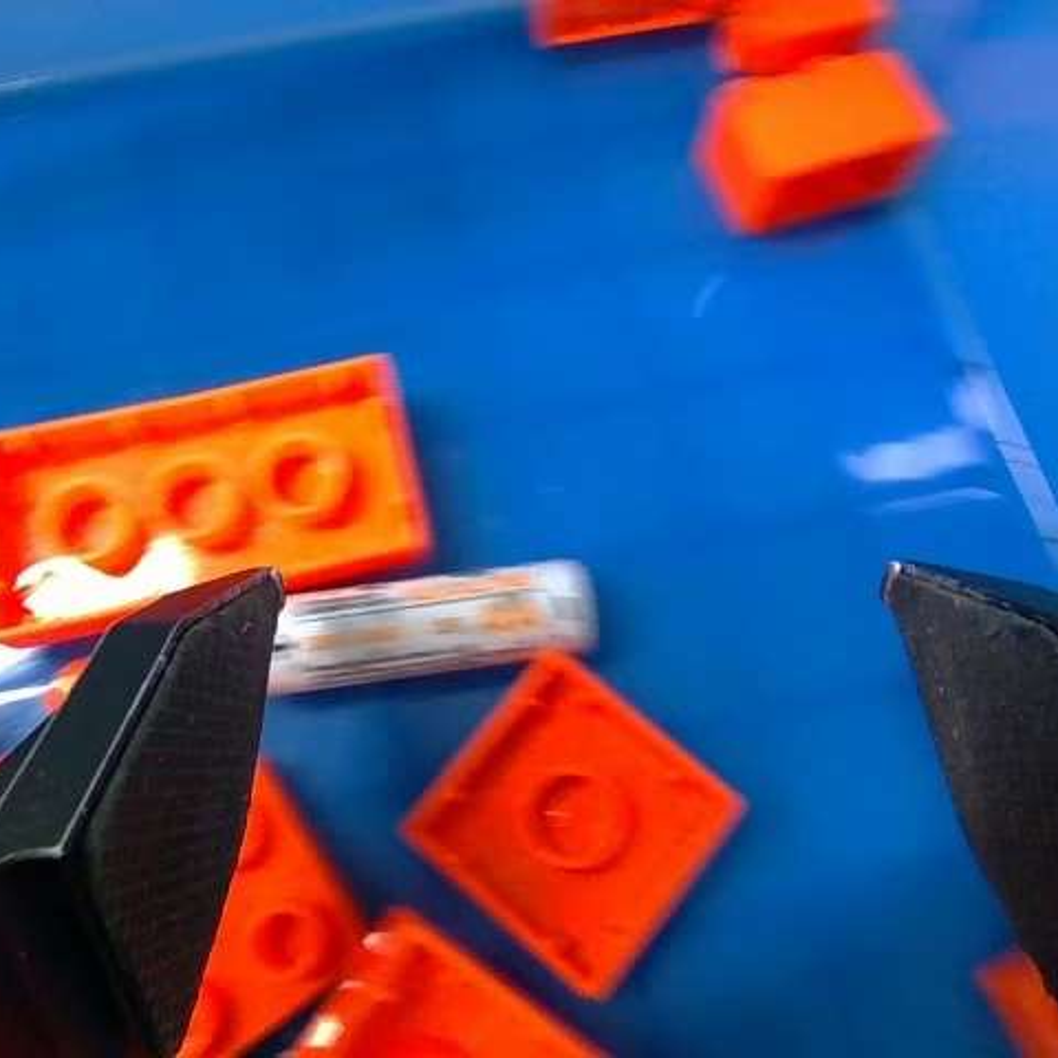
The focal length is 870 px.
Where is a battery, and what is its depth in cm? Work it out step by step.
Pixel: (373, 633)
Endpoints: (422, 577), (435, 671)
Size in the image = √((435 - 422)² + (671 - 577)²) = 95 px
True size ≈ 1.3 cm
Distance from the camera = focal length · true size / size in the image = 870 · 1.3 / 95 = 11.9 cm
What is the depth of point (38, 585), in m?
0.13
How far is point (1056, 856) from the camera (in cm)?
7.2
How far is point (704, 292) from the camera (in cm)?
15.4
